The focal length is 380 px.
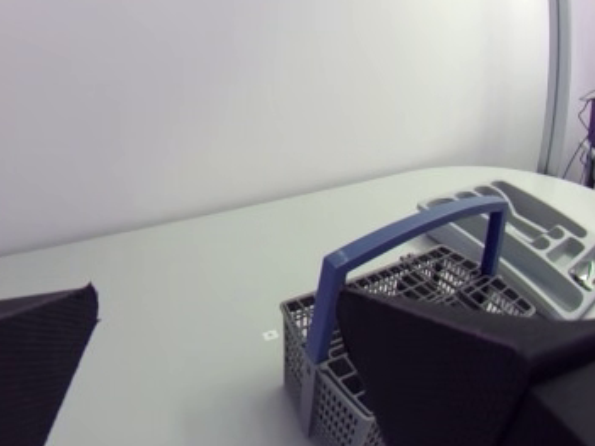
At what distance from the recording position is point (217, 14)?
2.066ft

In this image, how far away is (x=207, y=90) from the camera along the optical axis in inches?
27.03

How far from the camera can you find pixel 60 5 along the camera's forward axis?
1.605 feet

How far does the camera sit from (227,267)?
0.613 m

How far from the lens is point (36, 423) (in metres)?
0.064

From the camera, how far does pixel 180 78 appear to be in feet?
2.142

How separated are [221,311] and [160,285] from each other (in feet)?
0.388

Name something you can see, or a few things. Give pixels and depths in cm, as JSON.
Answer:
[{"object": "basket", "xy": [341, 414], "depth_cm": 27.3}]

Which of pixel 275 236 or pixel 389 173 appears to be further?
pixel 389 173

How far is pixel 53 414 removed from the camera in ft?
0.234

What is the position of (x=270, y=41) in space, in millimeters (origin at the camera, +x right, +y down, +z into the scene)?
(-42, -357, 701)

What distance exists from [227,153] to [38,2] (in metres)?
0.477

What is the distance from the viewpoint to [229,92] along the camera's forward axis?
708mm

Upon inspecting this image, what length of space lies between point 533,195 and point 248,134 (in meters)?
0.625

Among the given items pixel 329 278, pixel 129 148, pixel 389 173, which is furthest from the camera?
pixel 389 173

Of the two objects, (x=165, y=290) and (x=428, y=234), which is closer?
(x=165, y=290)

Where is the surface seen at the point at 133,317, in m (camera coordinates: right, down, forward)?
(-0.225, 0.137, 0.493)

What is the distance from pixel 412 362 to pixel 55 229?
764 millimetres
